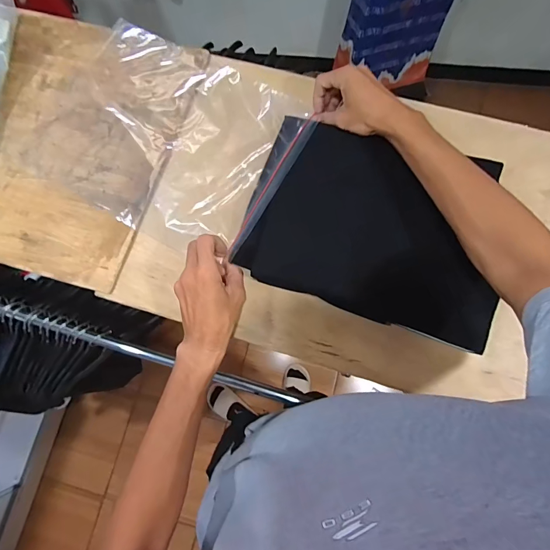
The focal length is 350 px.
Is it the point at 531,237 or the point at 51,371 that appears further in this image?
the point at 51,371

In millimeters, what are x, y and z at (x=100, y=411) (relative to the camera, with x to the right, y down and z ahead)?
(-712, 559, 1425)

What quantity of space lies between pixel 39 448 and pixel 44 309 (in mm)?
909

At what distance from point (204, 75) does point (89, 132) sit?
7.98 inches

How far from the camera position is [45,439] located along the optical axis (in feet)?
4.344

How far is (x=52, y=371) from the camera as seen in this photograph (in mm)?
760

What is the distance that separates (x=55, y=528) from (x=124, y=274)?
4.723 ft

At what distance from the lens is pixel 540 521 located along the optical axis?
191 mm

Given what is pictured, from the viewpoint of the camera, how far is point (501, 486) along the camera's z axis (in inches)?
8.69

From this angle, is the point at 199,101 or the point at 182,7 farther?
the point at 182,7

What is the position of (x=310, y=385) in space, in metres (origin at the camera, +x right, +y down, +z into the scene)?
(0.142, 0.437, 1.384)

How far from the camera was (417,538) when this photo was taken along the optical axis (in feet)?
0.660

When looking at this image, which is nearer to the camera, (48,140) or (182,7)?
(48,140)

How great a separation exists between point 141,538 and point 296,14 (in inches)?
69.76

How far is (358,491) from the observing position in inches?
11.04

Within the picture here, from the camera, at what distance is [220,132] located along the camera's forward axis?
536mm

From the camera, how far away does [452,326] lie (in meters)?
0.461

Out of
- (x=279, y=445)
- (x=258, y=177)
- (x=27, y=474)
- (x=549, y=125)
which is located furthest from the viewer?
(x=549, y=125)

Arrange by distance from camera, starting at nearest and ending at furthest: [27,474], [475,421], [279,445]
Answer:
1. [475,421]
2. [279,445]
3. [27,474]

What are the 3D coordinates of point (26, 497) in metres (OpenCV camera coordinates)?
(-0.915, 0.820, 1.285)

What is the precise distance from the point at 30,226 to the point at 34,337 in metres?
0.332

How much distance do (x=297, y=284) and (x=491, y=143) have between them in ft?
1.163

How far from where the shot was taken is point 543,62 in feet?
5.063
